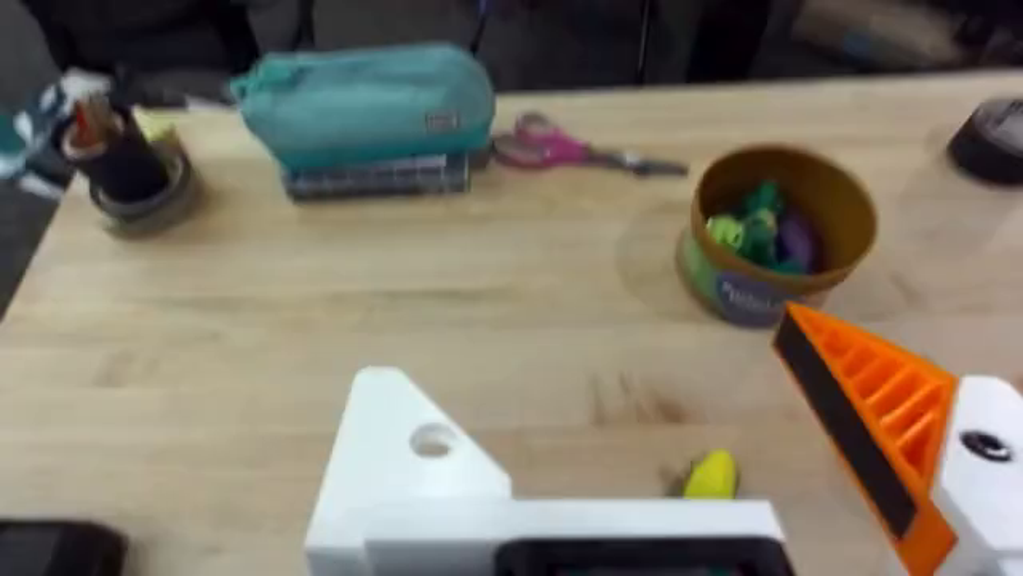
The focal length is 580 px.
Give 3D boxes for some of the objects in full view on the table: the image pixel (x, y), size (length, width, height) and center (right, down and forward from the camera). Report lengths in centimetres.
1. brown round container: [839, 210], [14.0, 13.6, 9.1], [21.7, -3.5, 50.0] cm
2. black plastic object: [451, 173], [19.2, 2.8, 2.9], [-13.3, -10.6, 59.5] cm

